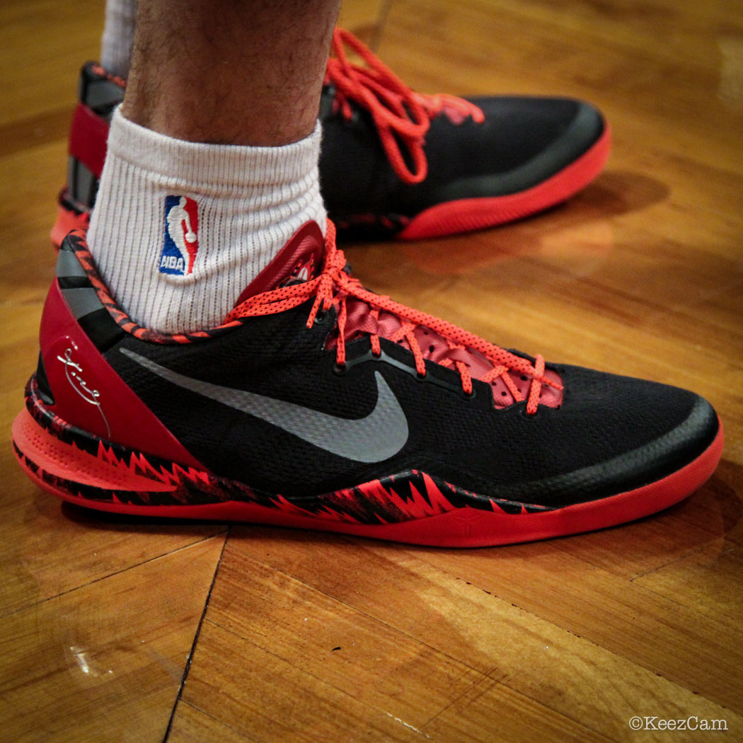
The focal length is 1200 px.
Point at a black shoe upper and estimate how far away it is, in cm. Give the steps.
Pixel: (431, 405)
Endpoints: (105, 356), (703, 450)
Span in the image = √((703 − 105)² + (450 − 356)²) = 605 px
Real span ≈ 28.3 cm
Distance from the camera = focal length × real span / span in the image = 1200 × 28.3 / 605 = 56.1 cm
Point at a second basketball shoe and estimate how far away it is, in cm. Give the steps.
Pixel: (345, 415)
Endpoints: (28, 383), (715, 461)
Span in the image = √((715 − 28)² + (461 − 383)²) = 691 px
Real span ≈ 32.3 cm
Distance from the camera = focal length × real span / span in the image = 1200 × 32.3 / 691 = 56.1 cm
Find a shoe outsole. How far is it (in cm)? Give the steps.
Pixel: (418, 528)
Endpoints: (28, 475), (699, 486)
Span in the image = √((699 − 28)² + (486 − 475)²) = 671 px
Real span ≈ 31.7 cm
Distance from the camera = focal length × real span / span in the image = 1200 × 31.7 / 671 = 56.7 cm
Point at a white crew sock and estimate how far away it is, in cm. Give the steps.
Pixel: (194, 220)
Endpoints: (97, 265), (315, 166)
Span in the image = √((315 − 97)² + (265 − 166)²) = 239 px
Real span ≈ 10.5 cm
Distance from the camera = focal length × real span / span in the image = 1200 × 10.5 / 239 = 52.7 cm
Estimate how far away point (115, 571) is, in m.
0.554
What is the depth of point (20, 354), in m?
0.673
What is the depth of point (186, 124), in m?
0.503
